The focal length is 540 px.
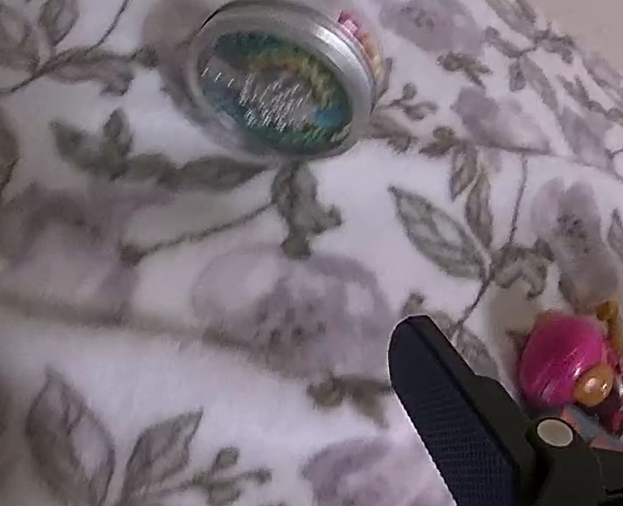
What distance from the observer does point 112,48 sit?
205 millimetres

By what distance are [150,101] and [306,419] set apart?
0.446 ft

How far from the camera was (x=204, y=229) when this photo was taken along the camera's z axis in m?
0.193

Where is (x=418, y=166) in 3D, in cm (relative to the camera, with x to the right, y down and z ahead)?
(5.0, -3.8, 24.0)

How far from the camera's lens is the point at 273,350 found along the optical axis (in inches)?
7.36

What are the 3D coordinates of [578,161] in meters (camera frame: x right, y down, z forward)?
(0.167, -0.048, 0.298)

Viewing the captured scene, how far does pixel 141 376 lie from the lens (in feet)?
0.525

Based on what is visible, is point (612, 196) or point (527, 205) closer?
point (527, 205)

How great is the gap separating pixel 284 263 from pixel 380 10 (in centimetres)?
16.4

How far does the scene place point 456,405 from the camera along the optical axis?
9.4 cm

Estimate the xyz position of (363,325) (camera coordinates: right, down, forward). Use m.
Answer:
(0.020, 0.028, 0.204)

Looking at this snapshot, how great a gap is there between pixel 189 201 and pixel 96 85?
63 millimetres

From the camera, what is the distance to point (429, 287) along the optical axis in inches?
8.73

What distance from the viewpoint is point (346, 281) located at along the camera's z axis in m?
0.208

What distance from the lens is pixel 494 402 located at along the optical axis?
0.090 metres

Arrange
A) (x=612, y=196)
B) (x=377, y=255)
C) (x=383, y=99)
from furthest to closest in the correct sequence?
(x=612, y=196) > (x=383, y=99) > (x=377, y=255)

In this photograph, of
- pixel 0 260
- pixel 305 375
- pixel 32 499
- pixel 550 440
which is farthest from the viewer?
pixel 305 375

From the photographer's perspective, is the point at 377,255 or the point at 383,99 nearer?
the point at 377,255

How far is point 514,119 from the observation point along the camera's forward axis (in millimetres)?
286

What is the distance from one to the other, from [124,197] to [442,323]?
0.136 m

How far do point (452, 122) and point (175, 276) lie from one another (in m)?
0.162

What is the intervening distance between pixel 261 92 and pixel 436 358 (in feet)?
0.392

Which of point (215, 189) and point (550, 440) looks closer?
point (550, 440)
